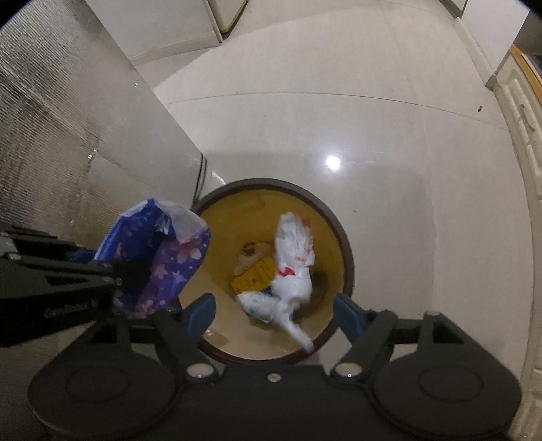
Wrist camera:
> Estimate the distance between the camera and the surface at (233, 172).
~633 mm.
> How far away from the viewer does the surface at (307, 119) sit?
~637 mm.
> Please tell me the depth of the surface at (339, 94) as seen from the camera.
~643 mm.
